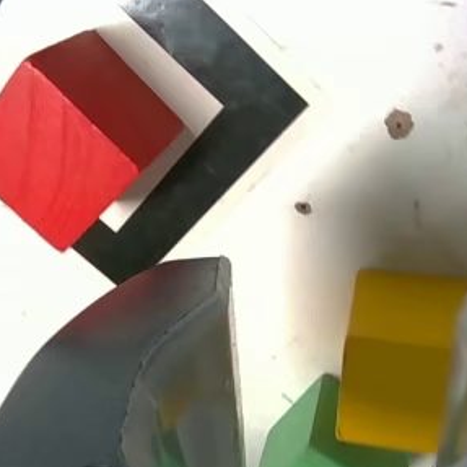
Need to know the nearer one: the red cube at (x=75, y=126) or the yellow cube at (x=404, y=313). the red cube
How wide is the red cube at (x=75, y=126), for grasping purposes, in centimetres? 5.4 centimetres
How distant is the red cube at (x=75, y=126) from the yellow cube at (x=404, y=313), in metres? 0.106 metres
